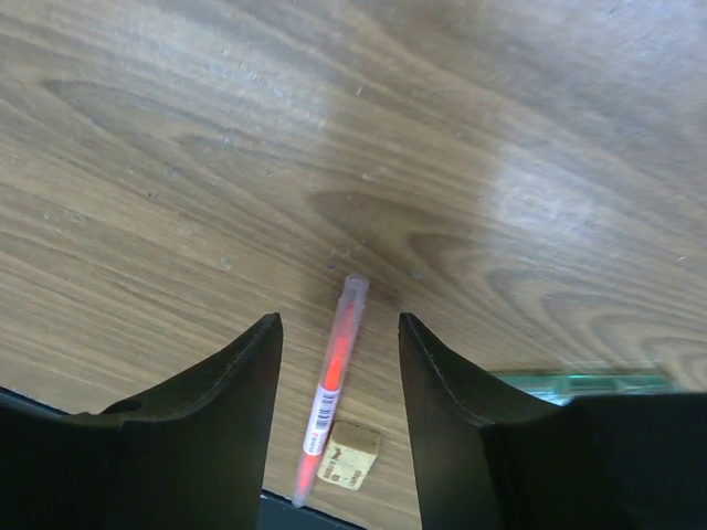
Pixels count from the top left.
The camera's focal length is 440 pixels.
Operator: How far does the eraser at 351,455 lie from the point of view of this shot?
Robot: 7.7 inches
Operator: How far does point 42,210 lie from the point of view of this shot?
Robot: 6.5 inches
Operator: How far does point 137,407 lie from the point of view of this shot?
Robot: 2.9 inches
Operator: How far does point 597,362 lie from the point of view of this shot?
Robot: 6.3 inches
Operator: How far does point 467,372 lie from the point of view of this shot?
Robot: 3.6 inches
Operator: How far does point 264,209 lie from the point of view of this shot?
Robot: 5.8 inches
Operator: What distance separates point 144,430 from the camera?
Robot: 2.1 inches
